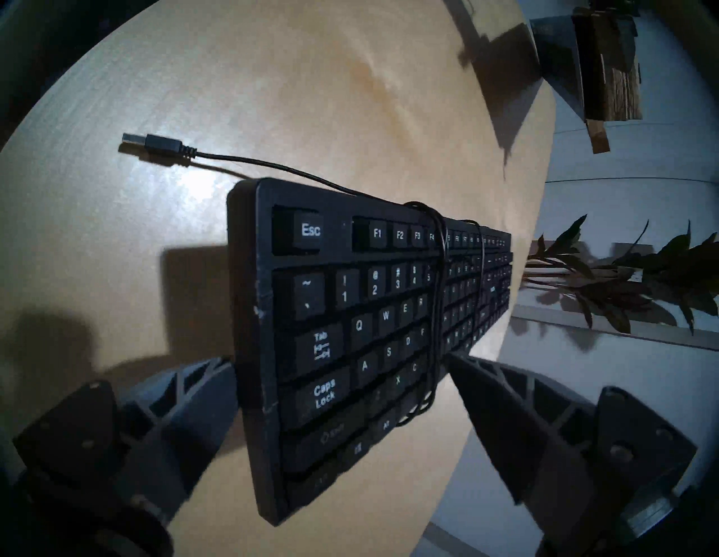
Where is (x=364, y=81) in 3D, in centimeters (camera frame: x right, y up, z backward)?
(0.8, 17.2, -22.2)

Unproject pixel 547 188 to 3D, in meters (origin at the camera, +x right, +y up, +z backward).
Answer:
(1.619, 0.756, -2.113)

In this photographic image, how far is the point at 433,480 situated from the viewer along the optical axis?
35.9 centimetres

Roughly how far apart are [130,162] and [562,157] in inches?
112.93

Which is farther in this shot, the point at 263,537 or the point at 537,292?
the point at 537,292

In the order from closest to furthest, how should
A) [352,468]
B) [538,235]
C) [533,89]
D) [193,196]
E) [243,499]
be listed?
[193,196] → [243,499] → [352,468] → [533,89] → [538,235]

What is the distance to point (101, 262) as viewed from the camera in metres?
0.121

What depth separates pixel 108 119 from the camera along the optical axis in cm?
11.3

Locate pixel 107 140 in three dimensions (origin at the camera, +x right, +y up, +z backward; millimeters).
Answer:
(-128, 71, -115)

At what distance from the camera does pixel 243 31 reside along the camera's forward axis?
0.152 meters

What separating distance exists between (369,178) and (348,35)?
126 millimetres

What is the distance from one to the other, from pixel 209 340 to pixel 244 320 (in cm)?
10.1

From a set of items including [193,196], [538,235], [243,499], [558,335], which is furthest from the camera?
[538,235]

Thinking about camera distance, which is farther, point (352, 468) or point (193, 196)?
point (352, 468)

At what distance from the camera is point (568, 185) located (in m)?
1.998

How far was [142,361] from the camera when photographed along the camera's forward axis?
0.448 feet

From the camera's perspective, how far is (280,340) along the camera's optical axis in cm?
8.3

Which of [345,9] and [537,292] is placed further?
[537,292]

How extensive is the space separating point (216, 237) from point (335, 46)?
0.183 m

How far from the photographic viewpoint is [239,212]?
0.077m

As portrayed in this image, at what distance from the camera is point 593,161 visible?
186.7cm

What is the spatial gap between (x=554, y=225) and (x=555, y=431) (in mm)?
2377

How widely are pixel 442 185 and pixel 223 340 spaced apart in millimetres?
274
